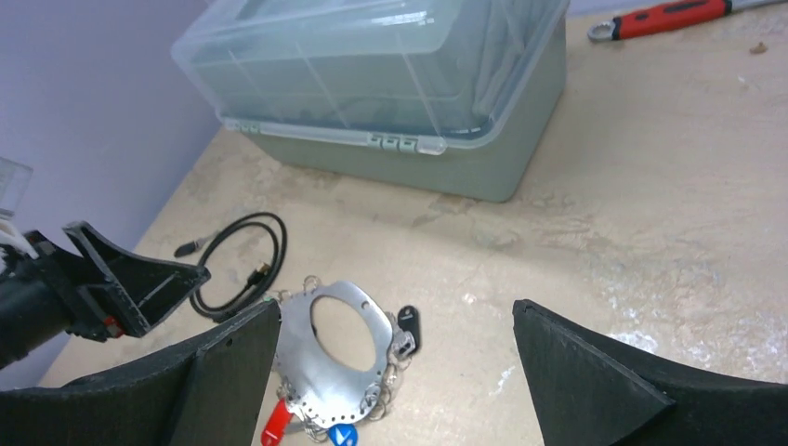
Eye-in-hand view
Operator: Suppose a calibration error shifted a marker from the red tag at [277, 423] to the dark-tagged key at [409, 318]. In which direction is the shift, left or right?
Robot: right
Operator: In the camera's view, which direction should the gripper travel to get farther from the red tag at [277, 423], left or right?
Robot: right
